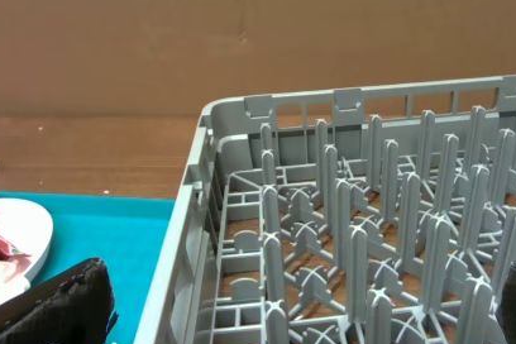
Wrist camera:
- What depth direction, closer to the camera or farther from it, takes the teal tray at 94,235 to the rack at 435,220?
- Closer.
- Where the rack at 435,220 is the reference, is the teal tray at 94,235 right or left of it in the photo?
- Left.
